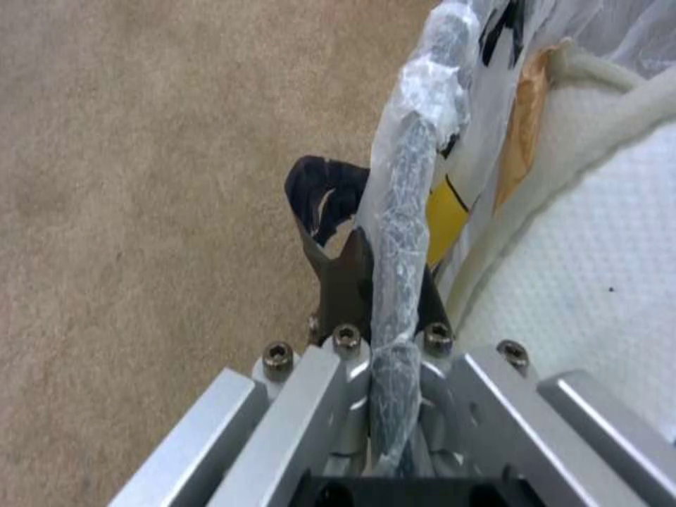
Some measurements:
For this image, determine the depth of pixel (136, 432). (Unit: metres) 0.346 metres.
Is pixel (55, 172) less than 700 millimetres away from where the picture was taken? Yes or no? Yes.
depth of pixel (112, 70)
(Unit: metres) 0.466 metres.
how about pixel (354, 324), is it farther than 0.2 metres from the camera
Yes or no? No.
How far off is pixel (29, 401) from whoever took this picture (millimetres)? 348 millimetres.
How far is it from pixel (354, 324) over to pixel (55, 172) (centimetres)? 48.4 centimetres.
